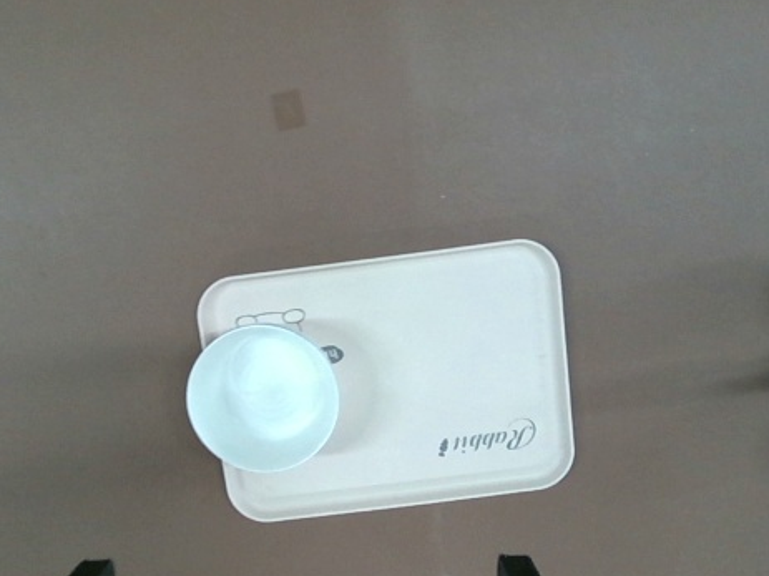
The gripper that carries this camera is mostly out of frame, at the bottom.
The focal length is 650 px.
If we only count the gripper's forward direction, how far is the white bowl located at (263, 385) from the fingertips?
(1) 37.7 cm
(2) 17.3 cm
(1) 37.7 cm
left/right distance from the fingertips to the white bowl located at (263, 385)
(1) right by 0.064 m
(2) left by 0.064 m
(2) left by 0.064 m
